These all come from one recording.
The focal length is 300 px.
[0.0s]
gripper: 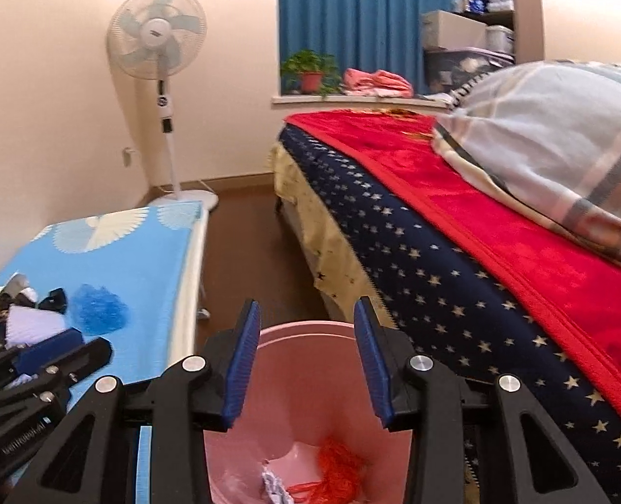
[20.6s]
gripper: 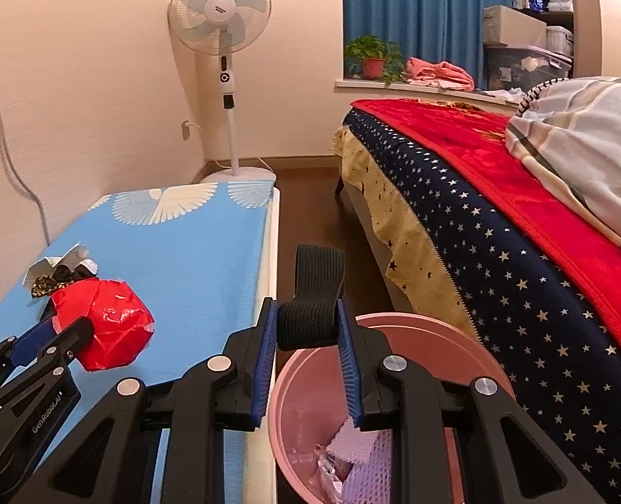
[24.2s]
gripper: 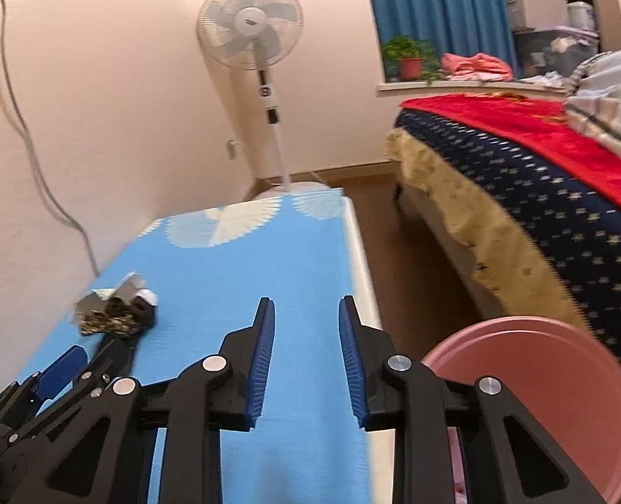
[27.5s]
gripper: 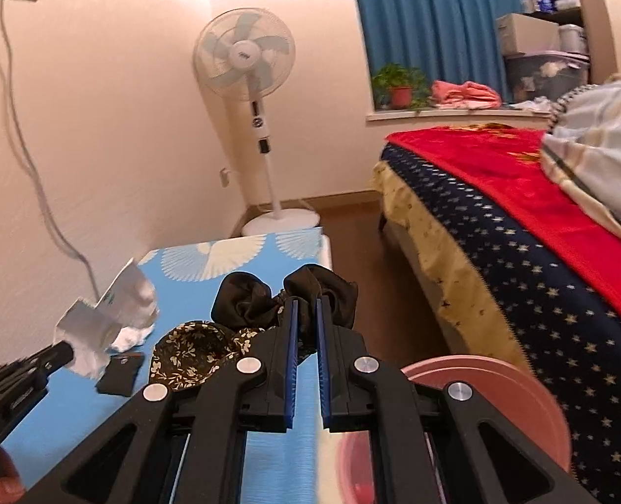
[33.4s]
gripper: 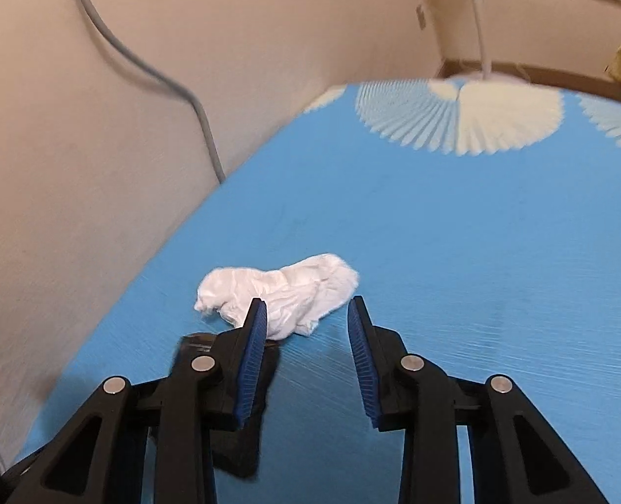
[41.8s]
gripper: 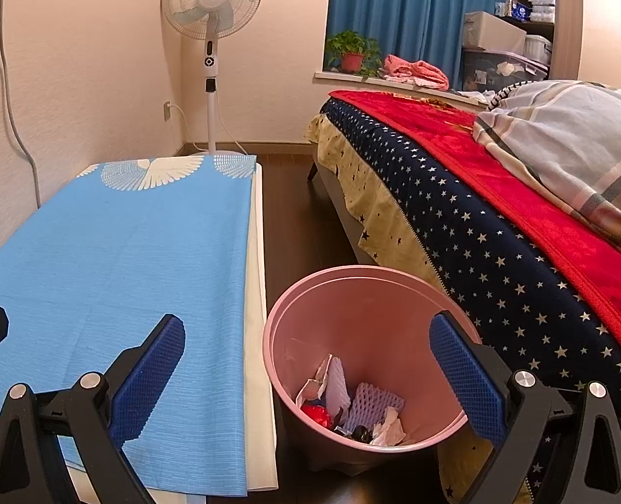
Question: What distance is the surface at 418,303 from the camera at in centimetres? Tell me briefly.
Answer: Estimated at 38.9 cm.

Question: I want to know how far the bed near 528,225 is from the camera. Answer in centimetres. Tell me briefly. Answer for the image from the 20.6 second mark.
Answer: That's 26.2 cm.

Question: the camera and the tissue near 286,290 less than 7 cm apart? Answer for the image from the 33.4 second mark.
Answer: No

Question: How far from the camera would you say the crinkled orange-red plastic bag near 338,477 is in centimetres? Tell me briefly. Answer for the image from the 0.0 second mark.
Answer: I'd say 36.6 cm.

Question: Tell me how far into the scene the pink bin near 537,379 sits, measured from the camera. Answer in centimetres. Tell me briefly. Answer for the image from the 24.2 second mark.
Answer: Maybe 25.5 cm.

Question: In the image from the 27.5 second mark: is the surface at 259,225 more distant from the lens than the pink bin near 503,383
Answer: Yes

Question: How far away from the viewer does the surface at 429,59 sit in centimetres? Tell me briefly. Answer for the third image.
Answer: The depth is 148.6 cm.

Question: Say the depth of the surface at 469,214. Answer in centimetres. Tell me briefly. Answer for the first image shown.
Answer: Close to 28.6 cm.

